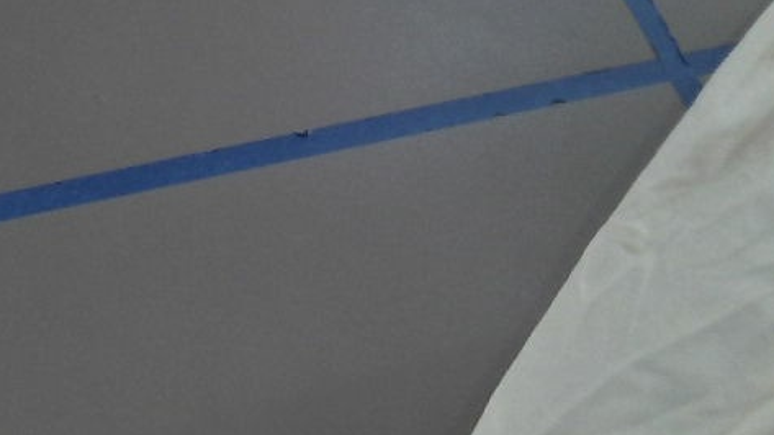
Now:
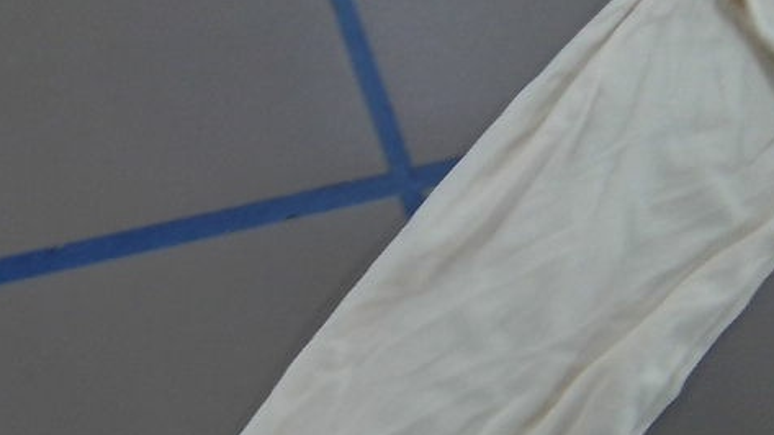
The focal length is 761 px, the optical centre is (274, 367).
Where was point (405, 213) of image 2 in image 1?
[681, 98]
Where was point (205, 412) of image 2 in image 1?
[493, 300]
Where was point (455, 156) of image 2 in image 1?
[727, 42]
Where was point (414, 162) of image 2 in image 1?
[683, 49]
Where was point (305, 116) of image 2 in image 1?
[560, 4]
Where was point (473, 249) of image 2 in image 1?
[769, 131]
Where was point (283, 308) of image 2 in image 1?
[565, 193]
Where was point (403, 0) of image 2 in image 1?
out of view
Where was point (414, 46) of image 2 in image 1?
out of view
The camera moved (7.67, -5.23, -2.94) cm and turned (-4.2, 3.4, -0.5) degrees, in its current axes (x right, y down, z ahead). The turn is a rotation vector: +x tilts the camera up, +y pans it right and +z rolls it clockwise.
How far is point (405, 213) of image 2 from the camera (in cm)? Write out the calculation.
In image 1: (681, 98)
Lens distortion: small
Without the rotation = (681, 98) rotated by (4.2, -3.4, 0.5) degrees = (638, 46)
Disparity in x = 638 - 405 = 233 px
Pixels from centre = 638 - 274 = 364 px
Depth = (focal length * move right - pixels from centre * move ahead) / disparity = (761 * 7.67 - 364 * (-2.94)) / 233 = (5836.87 - (-1070.16)) / 233 = 6907.03 / 233 = 29.6 cm
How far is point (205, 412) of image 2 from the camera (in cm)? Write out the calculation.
In image 1: (493, 300)
Lens distortion: small
Without the rotation = (493, 300) rotated by (4.2, -3.4, 0.5) degrees = (447, 246)
Disparity in x = 447 - 205 = 242 px
Pixels from centre = 447 - 274 = 173 px
Depth = (focal length * move right - pixels from centre * move ahead) / disparity = (761 * 7.67 - 173 * (-2.94)) / 242 = (5836.87 - (-508.62)) / 242 = 6345.49 / 242 = 26.2 cm
